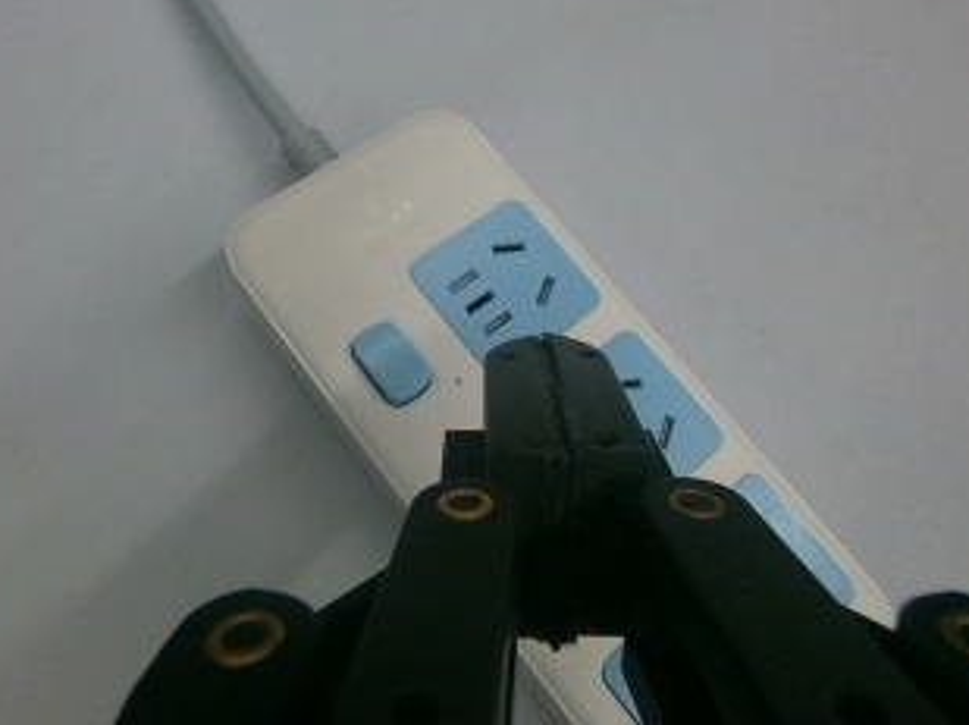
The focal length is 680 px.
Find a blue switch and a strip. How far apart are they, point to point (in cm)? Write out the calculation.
Blue switch: pixel (384, 362), depth ≈ 15.0 cm
Strip: pixel (362, 240), depth ≈ 15.9 cm
Offset across the image ≈ 2.9 cm
Depth offset = 15.9 - 15.0 = 0.9 cm
Straight-line distance = sqrt(offset across the image^2 + depth offset^2) = sqrt(2.9^2 + 0.9^2) = 3.0 cm
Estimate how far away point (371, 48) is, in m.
0.21
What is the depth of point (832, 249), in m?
0.21
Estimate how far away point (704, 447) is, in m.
0.15
